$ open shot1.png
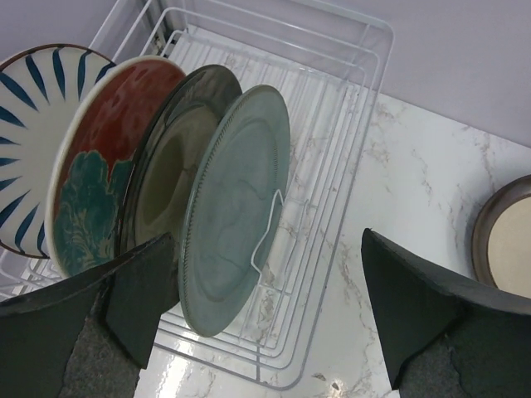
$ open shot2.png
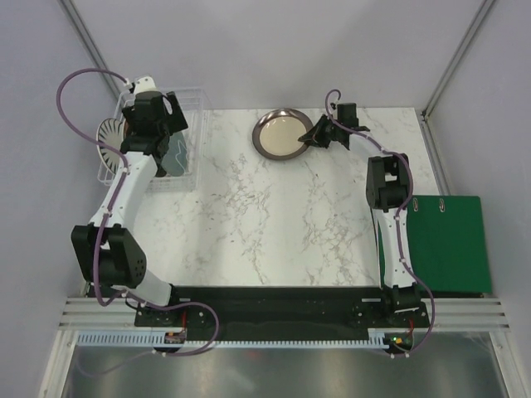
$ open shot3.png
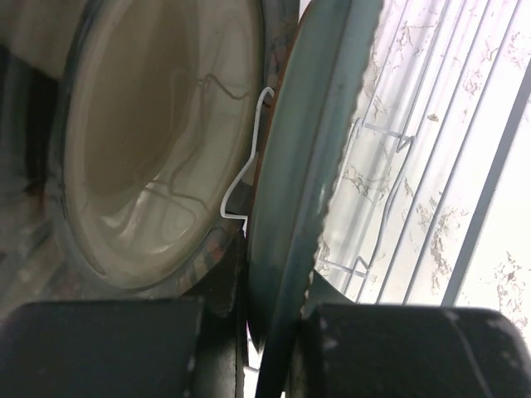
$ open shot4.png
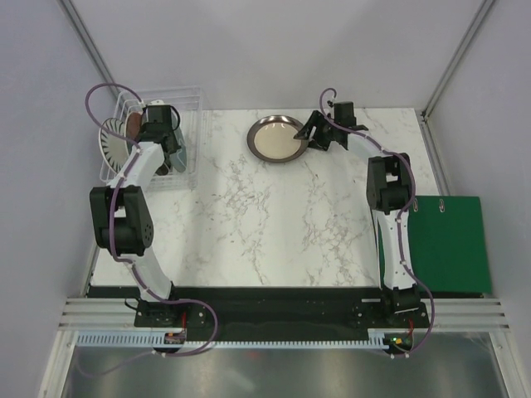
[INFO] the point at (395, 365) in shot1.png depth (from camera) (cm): 10.9
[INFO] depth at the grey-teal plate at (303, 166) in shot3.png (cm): 7.1
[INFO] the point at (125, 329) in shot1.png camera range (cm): 9.9
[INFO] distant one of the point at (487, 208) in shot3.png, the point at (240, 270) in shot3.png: point at (487, 208) in shot3.png
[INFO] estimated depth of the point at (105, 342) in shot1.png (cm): 8.8
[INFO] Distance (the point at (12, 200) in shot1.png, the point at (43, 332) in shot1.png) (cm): 26.3
